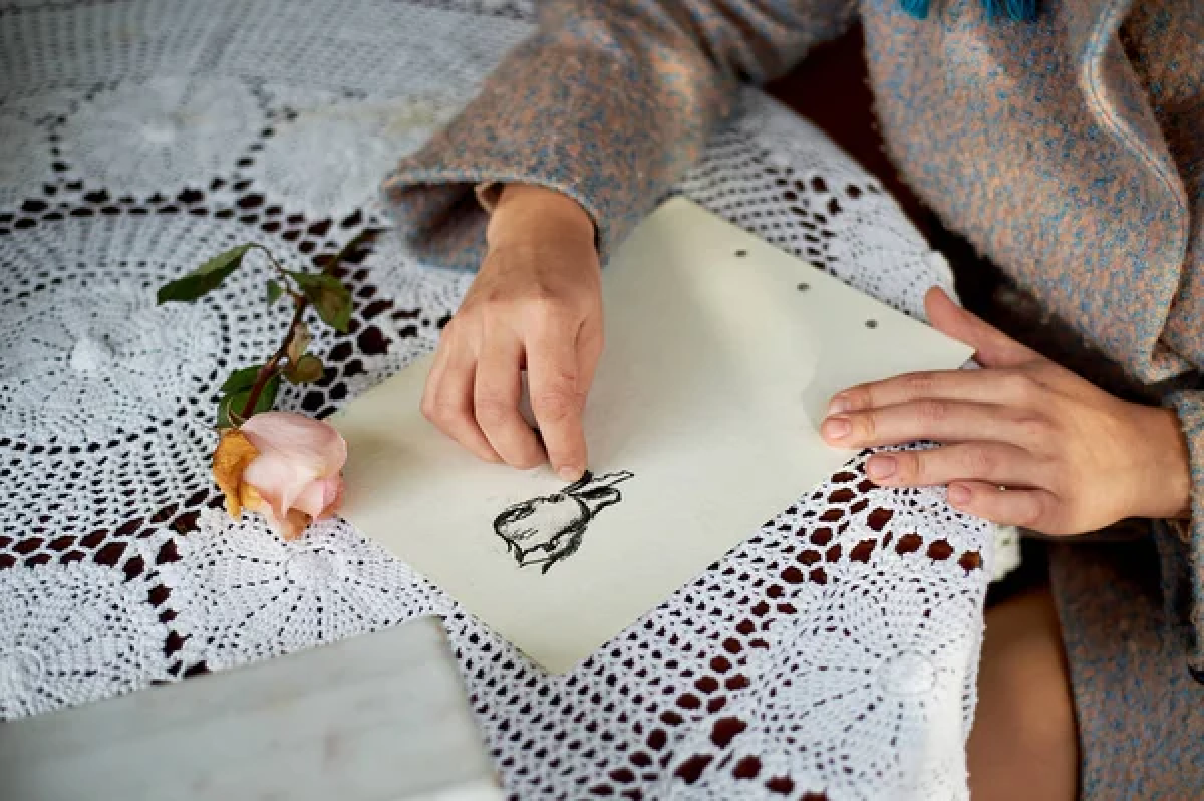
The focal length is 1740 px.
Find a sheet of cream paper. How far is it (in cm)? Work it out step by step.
Pixel: (647, 434)
Endpoints: (418, 567), (875, 302)
Span in the image = sqrt((875 - 418)**2 + (567 - 302)**2) = 528 px
True span ~ 24.0 cm
Depth = focal length * true span / span in the image = 1740 * 24.0 / 528 = 79.1 cm
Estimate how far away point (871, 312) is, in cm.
85.0
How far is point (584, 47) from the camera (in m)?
0.931
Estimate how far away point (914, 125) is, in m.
0.925
